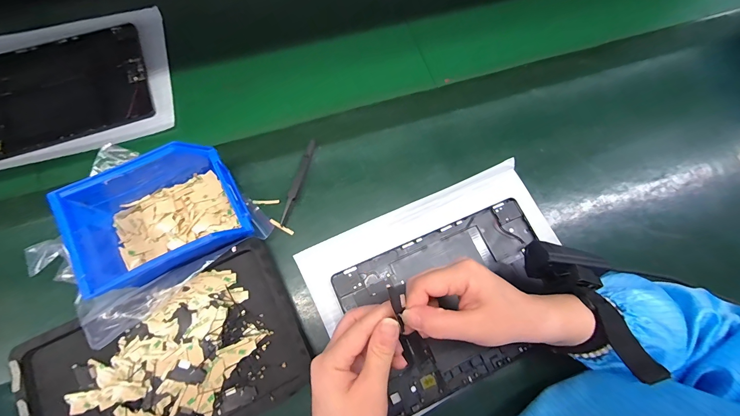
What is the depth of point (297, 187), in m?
0.370
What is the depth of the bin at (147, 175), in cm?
32.6
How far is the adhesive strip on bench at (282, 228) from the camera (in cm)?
36.0
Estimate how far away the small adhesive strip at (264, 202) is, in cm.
36.7
